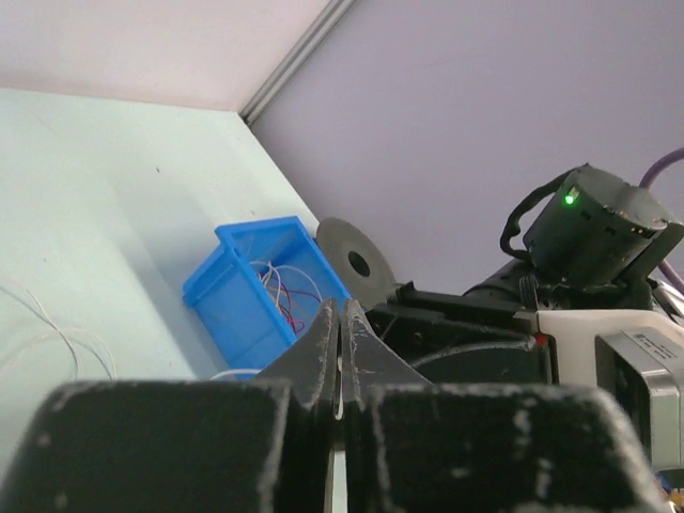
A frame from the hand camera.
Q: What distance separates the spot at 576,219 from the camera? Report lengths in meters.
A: About 0.225 m
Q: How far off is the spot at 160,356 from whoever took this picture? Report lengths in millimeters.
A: About 442 mm
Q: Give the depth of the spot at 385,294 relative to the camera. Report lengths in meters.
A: About 0.742 m
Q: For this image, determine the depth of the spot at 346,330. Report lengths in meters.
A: About 0.112 m
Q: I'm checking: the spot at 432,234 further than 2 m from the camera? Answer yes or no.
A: No
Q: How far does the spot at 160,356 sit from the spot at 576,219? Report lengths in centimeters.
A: About 40.7 cm
